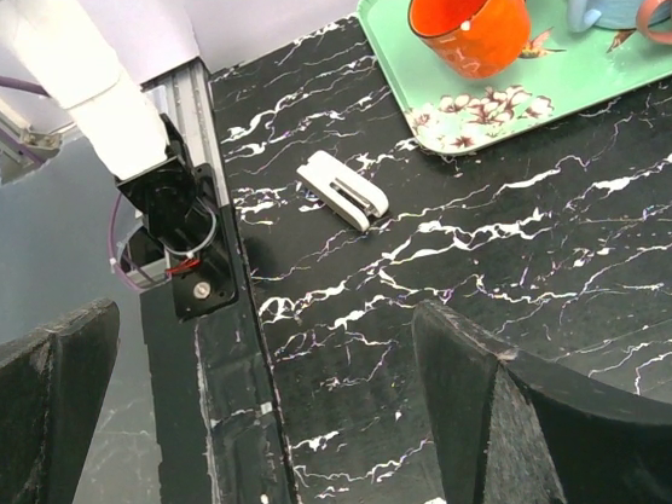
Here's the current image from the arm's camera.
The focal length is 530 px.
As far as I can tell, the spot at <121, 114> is 40.3 cm from the camera.
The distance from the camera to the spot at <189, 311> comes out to 53.4 cm.
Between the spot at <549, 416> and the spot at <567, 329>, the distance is 38.9 cm.
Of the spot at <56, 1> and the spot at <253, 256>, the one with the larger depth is the spot at <253, 256>.
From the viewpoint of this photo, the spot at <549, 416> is 7.6 cm away.
